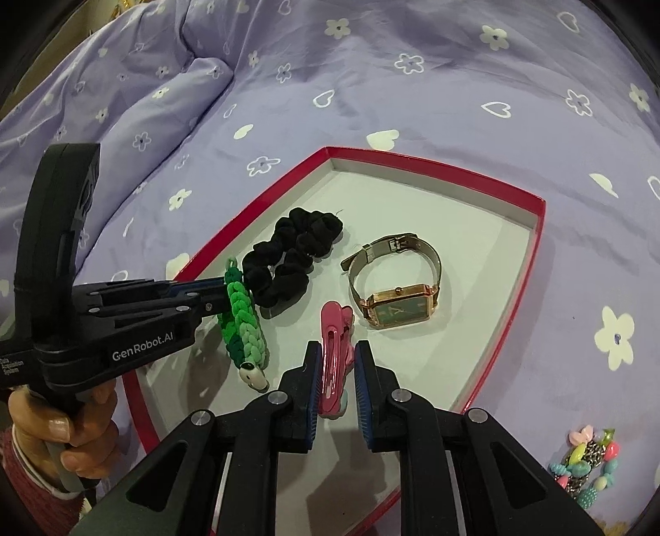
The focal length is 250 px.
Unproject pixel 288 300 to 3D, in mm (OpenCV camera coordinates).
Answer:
(-32, 12, 170)

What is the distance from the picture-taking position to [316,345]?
0.363 feet

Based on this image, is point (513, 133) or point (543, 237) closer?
point (543, 237)

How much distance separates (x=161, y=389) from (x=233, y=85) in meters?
0.63

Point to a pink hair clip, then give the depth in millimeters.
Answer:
(335, 355), 124 millimeters

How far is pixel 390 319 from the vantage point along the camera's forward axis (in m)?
0.13

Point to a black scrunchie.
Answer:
[293,256]

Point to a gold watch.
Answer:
[401, 309]

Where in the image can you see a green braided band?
[241, 330]

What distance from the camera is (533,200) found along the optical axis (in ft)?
0.41

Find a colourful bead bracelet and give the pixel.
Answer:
(586, 466)

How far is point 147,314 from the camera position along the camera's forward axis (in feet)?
0.32

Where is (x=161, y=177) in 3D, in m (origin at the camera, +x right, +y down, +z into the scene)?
(-0.344, -0.207, 0.382)

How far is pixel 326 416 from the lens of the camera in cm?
11.5

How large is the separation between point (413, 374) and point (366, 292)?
58 millimetres

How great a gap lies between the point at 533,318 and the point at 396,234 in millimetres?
108

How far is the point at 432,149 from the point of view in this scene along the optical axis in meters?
0.21

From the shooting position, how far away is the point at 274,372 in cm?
14.2

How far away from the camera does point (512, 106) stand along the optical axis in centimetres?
18.2

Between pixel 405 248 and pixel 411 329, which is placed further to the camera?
pixel 405 248

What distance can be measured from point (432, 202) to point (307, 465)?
0.636 ft

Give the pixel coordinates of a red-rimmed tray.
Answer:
(537, 223)
